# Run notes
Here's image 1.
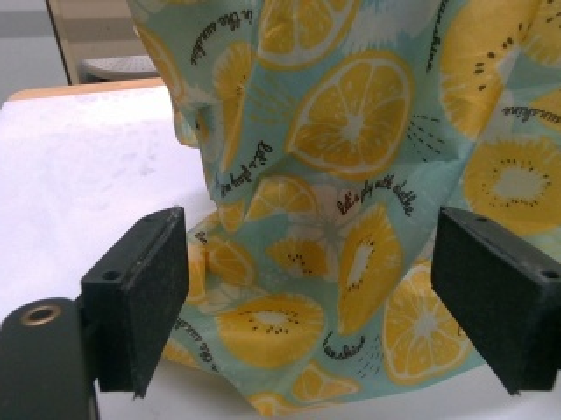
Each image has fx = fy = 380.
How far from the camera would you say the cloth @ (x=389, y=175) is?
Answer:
It's about 13.0 centimeters away.
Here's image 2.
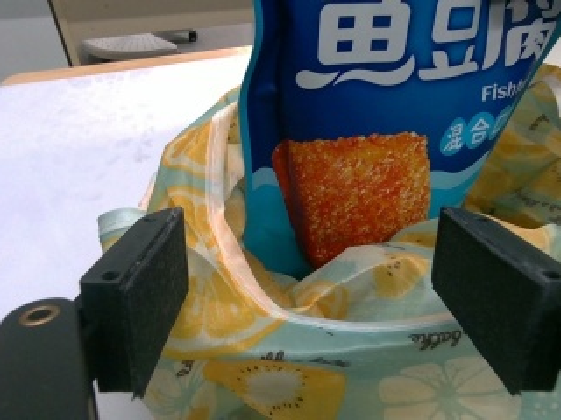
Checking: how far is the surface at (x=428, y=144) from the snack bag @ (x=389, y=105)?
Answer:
Approximately 2.9 centimeters.
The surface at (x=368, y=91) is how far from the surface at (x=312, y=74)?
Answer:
Roughly 2.4 centimeters in a straight line.
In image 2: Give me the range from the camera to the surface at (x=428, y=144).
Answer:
Its depth is about 17.0 centimeters.
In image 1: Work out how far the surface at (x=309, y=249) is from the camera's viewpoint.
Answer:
Around 16.1 centimeters.
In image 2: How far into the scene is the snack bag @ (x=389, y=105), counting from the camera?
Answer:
The depth is 15.5 centimeters.
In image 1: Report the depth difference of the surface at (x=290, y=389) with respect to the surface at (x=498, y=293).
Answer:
The gap is 7.5 centimeters.
